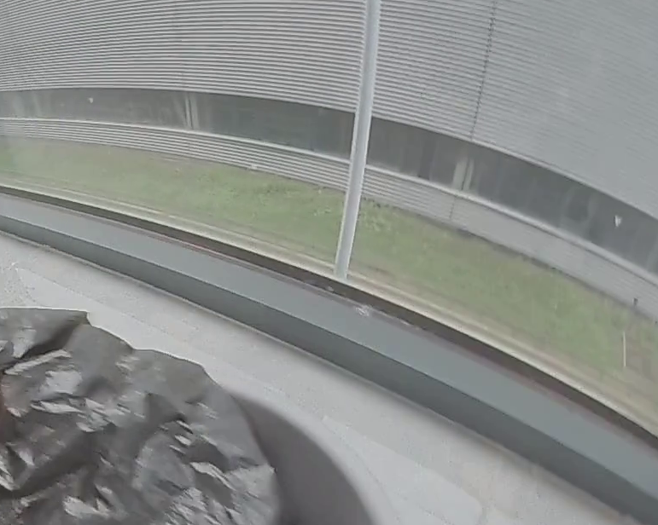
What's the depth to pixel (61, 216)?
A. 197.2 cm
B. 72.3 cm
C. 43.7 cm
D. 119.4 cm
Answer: B
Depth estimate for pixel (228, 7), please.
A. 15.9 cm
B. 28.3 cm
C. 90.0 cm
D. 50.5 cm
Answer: D
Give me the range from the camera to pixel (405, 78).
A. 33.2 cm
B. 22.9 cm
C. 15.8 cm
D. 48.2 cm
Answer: D
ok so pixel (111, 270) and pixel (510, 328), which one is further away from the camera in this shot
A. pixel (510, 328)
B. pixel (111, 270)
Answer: B
